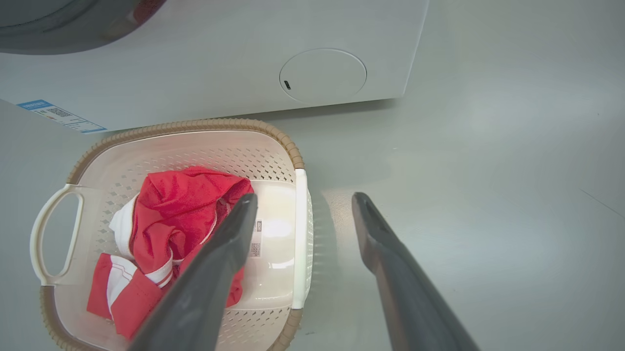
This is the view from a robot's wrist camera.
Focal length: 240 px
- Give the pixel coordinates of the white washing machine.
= 219,83
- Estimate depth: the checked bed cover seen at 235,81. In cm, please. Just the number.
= No checked bed cover in view
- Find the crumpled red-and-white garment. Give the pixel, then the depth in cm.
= 186,204, 31cm
